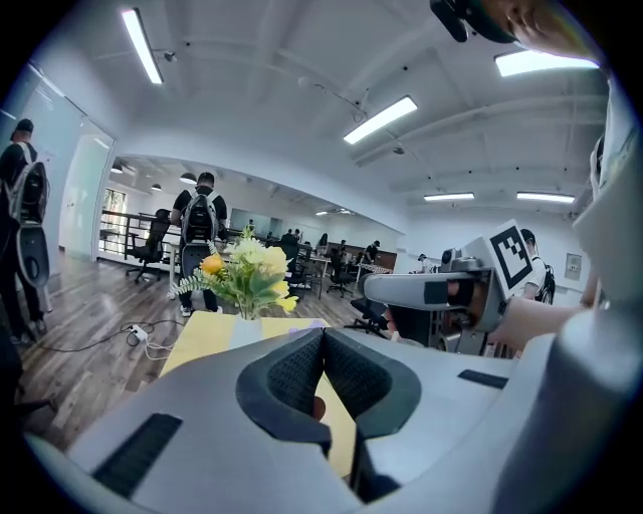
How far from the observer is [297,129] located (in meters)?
3.114

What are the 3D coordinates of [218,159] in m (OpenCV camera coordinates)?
(-2.181, -1.978, 2.501)

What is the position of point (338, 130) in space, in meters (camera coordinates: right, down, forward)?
(0.352, -2.900, 2.972)

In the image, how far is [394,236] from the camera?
591.3 cm

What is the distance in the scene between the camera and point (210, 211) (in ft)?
4.056

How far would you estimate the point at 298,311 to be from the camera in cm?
254.2

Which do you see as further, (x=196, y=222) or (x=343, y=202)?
(x=343, y=202)

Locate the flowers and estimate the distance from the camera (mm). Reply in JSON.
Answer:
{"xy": [244, 278], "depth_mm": 258}

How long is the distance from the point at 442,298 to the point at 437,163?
4.685 meters

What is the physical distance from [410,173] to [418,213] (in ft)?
7.089

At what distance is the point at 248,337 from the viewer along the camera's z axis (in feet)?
0.857

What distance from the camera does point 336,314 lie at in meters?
2.789

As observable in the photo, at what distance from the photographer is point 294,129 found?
3093 mm

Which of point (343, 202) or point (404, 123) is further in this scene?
point (343, 202)

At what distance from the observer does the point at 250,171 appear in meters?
2.883

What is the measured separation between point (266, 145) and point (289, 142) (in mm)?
578

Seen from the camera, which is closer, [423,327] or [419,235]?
[423,327]

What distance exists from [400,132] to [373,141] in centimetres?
68.9
